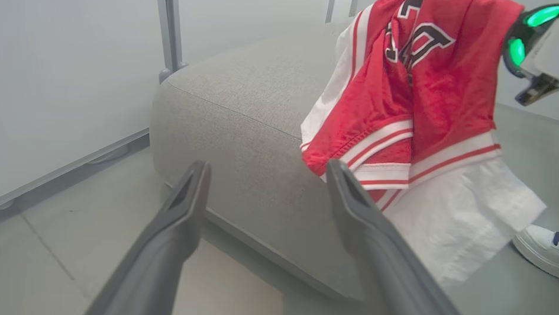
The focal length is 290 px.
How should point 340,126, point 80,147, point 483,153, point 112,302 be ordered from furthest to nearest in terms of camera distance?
1. point 80,147
2. point 340,126
3. point 483,153
4. point 112,302

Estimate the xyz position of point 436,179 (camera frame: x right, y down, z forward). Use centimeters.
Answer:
(11.3, 1.5, 21.4)

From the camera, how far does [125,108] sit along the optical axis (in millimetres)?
755

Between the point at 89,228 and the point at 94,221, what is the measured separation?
0.02 m

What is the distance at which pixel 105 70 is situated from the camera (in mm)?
659

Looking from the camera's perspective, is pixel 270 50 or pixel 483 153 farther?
pixel 270 50

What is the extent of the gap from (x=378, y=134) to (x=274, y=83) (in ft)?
0.92

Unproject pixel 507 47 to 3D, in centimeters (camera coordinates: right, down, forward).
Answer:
(14.0, -6.8, 17.2)

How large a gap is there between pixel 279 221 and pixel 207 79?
0.27 metres

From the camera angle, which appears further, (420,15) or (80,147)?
(80,147)

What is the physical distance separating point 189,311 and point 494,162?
0.52 meters

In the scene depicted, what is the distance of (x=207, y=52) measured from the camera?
923 mm

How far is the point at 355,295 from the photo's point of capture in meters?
0.43

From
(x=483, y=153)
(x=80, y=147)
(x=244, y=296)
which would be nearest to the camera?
(x=483, y=153)

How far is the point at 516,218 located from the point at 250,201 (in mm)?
343

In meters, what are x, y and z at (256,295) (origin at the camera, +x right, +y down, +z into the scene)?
(-0.043, 0.253, 0.559)

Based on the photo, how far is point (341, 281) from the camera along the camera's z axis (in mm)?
434

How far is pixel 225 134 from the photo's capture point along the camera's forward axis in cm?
44.6

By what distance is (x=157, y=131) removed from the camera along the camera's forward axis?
55.2 centimetres

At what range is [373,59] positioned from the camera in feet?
0.73

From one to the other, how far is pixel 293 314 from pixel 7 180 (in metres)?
0.63

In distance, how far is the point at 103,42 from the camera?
2.045 feet

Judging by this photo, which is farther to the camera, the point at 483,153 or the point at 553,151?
the point at 553,151
